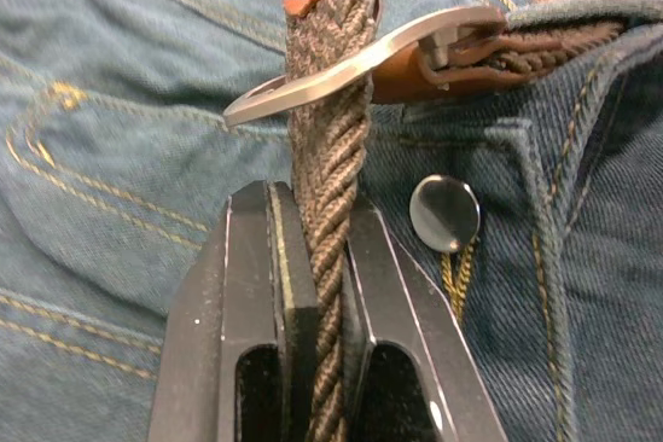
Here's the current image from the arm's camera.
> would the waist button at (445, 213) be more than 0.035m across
No
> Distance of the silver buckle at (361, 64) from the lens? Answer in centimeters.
6.6cm
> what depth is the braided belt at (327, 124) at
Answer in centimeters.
7.1cm
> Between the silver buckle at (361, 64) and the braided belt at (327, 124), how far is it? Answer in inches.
0.4in
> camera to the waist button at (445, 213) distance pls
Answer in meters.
0.093m
